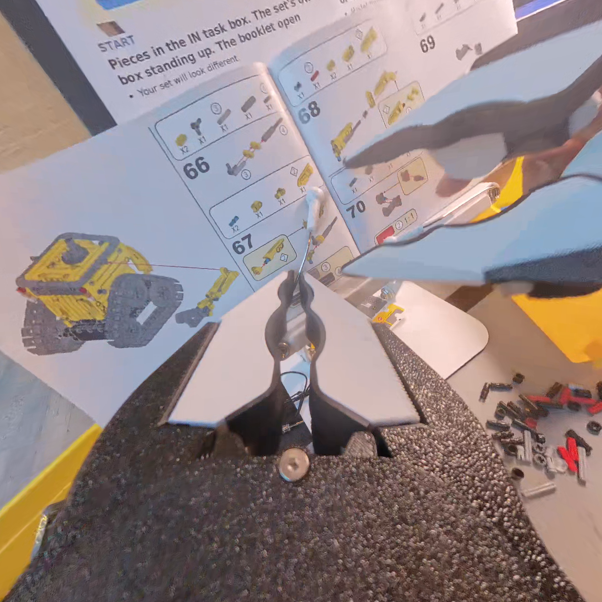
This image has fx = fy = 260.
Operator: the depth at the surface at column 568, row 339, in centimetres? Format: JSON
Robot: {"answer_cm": 23.0}
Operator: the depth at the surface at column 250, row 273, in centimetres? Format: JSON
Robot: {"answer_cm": 14.6}
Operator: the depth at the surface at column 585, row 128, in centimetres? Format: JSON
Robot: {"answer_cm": 11.1}
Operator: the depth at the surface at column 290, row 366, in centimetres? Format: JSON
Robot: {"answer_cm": 33.5}
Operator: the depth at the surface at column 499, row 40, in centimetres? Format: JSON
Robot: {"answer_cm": 17.6}
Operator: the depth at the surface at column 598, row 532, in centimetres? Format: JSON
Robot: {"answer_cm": 17.1}
